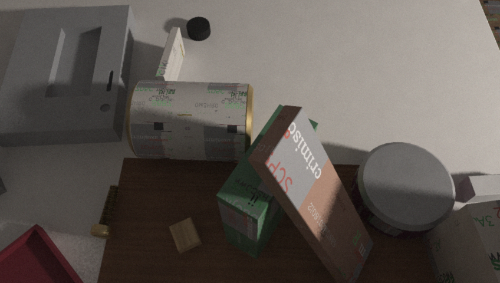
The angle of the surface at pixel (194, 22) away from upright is 90°.
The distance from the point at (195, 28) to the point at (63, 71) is 15.5 cm.
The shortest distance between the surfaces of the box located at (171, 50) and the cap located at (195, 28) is 2.1 cm.
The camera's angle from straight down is 29°.
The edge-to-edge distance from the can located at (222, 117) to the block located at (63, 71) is 2.6 cm.
